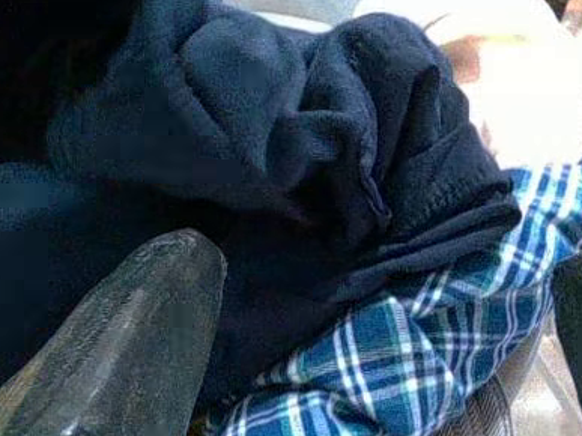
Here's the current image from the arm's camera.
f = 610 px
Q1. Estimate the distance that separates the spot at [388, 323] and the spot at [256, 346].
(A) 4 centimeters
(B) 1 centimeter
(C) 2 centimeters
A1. (A)

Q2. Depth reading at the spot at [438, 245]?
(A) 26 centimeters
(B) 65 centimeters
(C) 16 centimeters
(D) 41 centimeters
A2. (C)

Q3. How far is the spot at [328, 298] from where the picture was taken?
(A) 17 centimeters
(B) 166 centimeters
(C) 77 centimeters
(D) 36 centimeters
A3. (A)

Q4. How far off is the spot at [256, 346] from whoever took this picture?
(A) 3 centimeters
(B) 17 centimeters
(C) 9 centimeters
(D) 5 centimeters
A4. (B)

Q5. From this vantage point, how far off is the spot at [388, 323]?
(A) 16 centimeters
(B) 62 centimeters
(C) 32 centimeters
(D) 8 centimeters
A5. (A)

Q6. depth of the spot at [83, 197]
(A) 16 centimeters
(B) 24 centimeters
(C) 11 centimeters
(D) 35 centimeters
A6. (A)

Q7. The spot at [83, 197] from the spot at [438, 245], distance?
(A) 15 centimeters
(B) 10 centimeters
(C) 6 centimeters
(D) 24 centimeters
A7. (B)

